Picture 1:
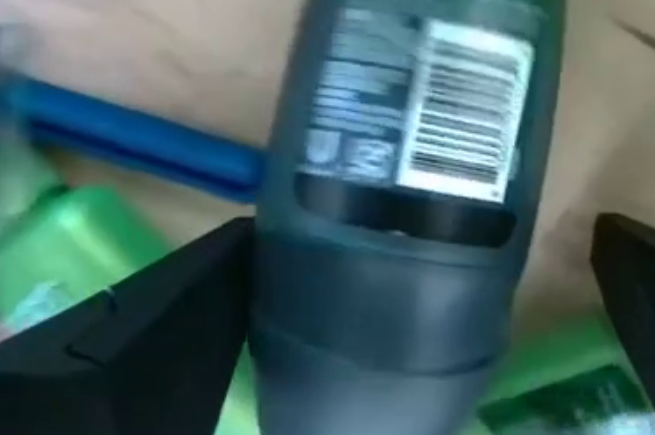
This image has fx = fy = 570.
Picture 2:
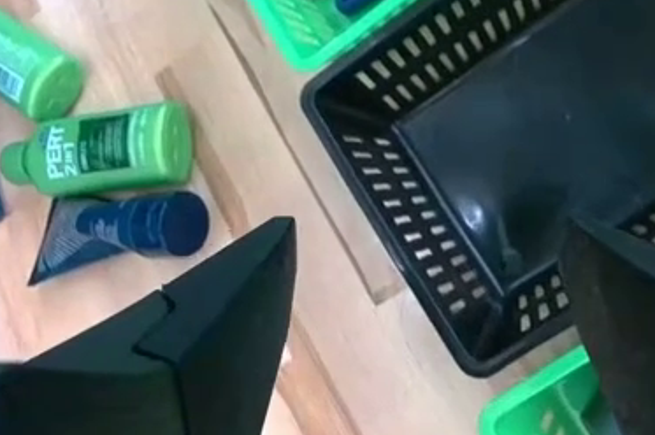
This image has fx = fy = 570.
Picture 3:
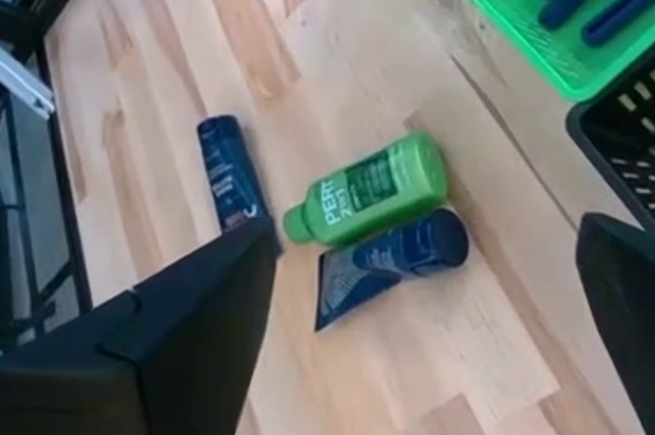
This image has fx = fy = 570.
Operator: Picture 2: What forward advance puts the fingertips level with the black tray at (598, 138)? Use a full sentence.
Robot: Along where the gripper points, the separation between its tips and the black tray at (598, 138) is 0.111 meters.
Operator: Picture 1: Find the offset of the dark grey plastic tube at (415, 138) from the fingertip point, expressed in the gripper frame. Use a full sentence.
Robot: The end effector reaches the dark grey plastic tube at (415, 138) with its fingertips after moving 0.006 meters to the left, 0.031 meters up and 0.026 meters back.
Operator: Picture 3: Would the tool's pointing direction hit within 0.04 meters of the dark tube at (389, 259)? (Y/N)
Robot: N
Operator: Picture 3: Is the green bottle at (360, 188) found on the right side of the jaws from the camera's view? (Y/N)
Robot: N
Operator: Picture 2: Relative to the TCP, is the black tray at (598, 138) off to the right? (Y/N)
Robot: Y
